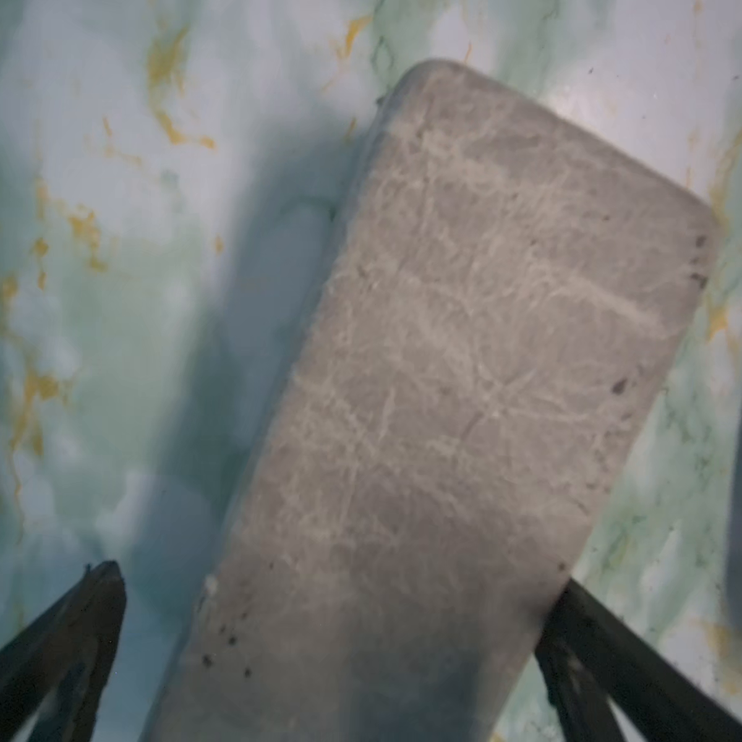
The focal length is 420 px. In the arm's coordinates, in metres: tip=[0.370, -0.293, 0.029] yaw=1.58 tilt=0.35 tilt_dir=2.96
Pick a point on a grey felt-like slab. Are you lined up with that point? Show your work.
Grey felt-like slab: at (524, 258)
Where the gripper would land: (320, 584)
Offset right in the picture ≈ 0.033 m
Offset up in the picture ≈ 0.067 m
Picture right, in the arm's axes = (cos(yaw), sin(yaw)) = (cos(1.58), sin(1.58)) = (-0.009, 1.000)
Picture up, in the arm's axes = (-sin(yaw), cos(yaw)) = (-1.000, -0.009)
Move = offset right × picture right + offset up × picture up = 0.033 × (-0.009, 1.000) + 0.067 × (-1.000, -0.009) = (-0.067, 0.032) m
Goal = tip + move = (0.370, -0.293) + (-0.067, 0.032) = (0.303, -0.261) m
Length of the move = √((-0.067)² + 0.032²) = 0.074 m
Lined up (within 0.02 m)? 0.074 ≥ 0.02, so no
